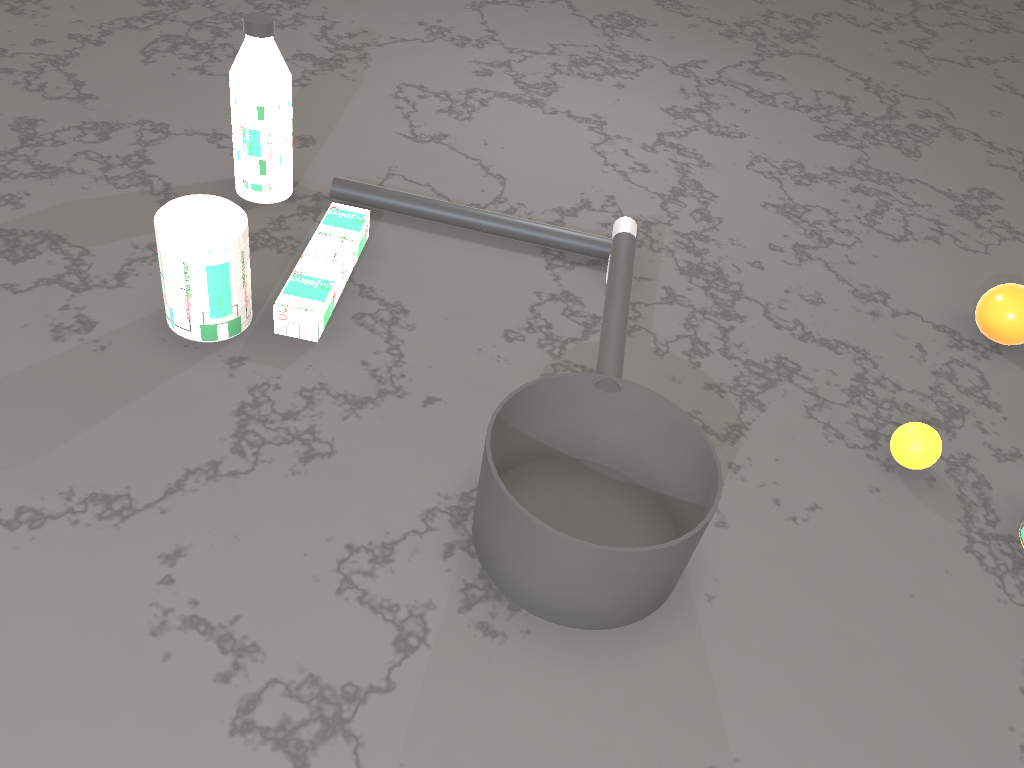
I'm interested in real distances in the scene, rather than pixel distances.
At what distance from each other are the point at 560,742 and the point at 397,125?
818 mm

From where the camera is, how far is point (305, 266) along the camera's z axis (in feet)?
2.75

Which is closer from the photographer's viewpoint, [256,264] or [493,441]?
[493,441]

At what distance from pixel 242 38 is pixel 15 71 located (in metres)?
0.30

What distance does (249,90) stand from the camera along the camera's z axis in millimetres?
877

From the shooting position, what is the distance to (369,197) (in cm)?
97.1

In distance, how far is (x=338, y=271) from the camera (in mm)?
840

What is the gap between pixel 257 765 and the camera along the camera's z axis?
20.82 inches

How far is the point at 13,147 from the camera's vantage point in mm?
967

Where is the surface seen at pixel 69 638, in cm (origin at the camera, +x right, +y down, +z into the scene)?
(-28.1, 16.2, 56.8)

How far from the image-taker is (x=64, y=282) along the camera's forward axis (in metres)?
0.82

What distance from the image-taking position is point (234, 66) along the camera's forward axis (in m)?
0.88

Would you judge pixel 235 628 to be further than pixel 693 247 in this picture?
No

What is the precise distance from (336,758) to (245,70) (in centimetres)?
64.5

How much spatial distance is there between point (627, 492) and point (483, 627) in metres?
0.18

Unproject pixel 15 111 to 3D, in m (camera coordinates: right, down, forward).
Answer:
(-0.567, -0.311, 1.022)
